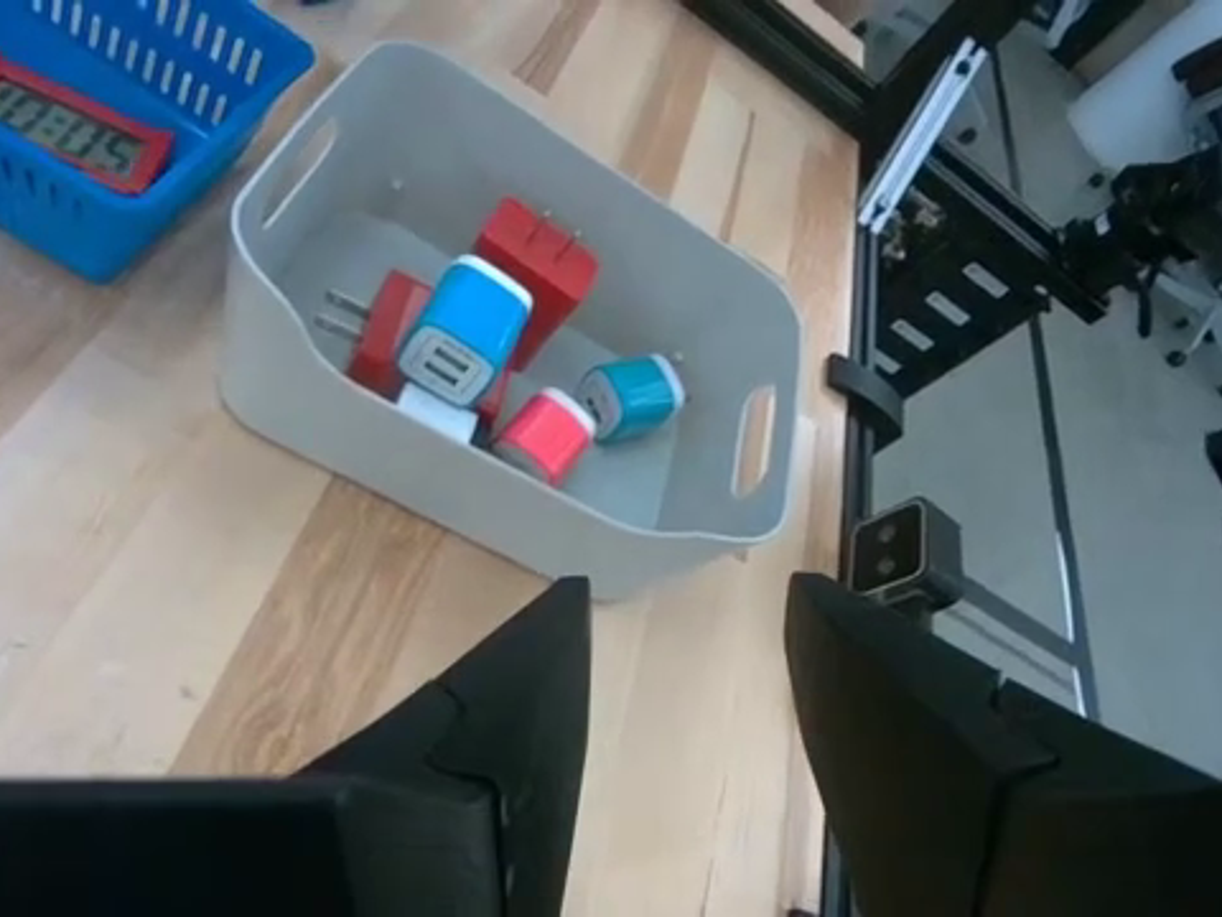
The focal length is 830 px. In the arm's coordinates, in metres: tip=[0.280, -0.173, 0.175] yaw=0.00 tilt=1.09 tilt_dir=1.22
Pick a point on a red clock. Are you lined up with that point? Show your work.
Red clock: at (90, 136)
Where the gripper would land if it went straight down: (312, 854)
Error right in the picture ~ -0.133 m
Error up in the picture ~ 0.214 m
Picture right, in the arm's axes = (cos(yaw), sin(yaw)) = (cos(0.00), sin(0.00)) = (1.000, 0.000)
Picture up, in the arm's axes = (-sin(yaw), cos(yaw)) = (0.000, 1.000)
Move = error right * picture right + error up * picture up = -0.133 * (1.000, 0.000) + 0.214 * (0.000, 1.000) = (-0.133, 0.214) m
New position = tip + move = (0.280, -0.173) + (-0.133, 0.214) = (0.147, 0.041) m
Distance to move = sqrt((-0.133)**2 + 0.214**2) = 0.252 m
Lined up (within 0.02 m)? 0.252 >= 0.02, so no
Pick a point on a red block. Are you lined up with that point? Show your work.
Red block: at (525, 243)
Where the gripper would land if it went straight down: (312, 854)
Error right in the picture ~ 0.015 m
Error up in the picture ~ 0.206 m
Picture right, in the arm's axes = (cos(yaw), sin(yaw)) = (cos(0.00), sin(0.00)) = (1.000, 0.000)
Picture up, in the arm's axes = (-sin(yaw), cos(yaw)) = (0.000, 1.000)
Move = error right * picture right + error up * picture up = 0.015 * (1.000, 0.000) + 0.206 * (0.000, 1.000) = (0.015, 0.206) m
New position = tip + move = (0.280, -0.173) + (0.015, 0.206) = (0.295, 0.033) m
Distance to move = sqrt(0.015**2 + 0.206**2) = 0.207 m
Lined up (within 0.02 m)? 0.207 >= 0.02, so no
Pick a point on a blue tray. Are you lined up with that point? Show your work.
Blue tray: at (187, 62)
Where the gripper would land if it went straight down: (312, 854)
Error right in the picture ~ -0.117 m
Error up in the picture ~ 0.260 m
Picture right, in the arm's axes = (cos(yaw), sin(yaw)) = (cos(0.00), sin(0.00)) = (1.000, 0.000)
Picture up, in the arm's axes = (-sin(yaw), cos(yaw)) = (0.000, 1.000)
Move = error right * picture right + error up * picture up = -0.117 * (1.000, 0.000) + 0.260 * (0.000, 1.000) = (-0.117, 0.260) m
New position = tip + move = (0.280, -0.173) + (-0.117, 0.260) = (0.163, 0.087) m
Distance to move = sqrt((-0.117)**2 + 0.260**2) = 0.285 m
Lined up (within 0.02 m)? 0.285 >= 0.02, so no
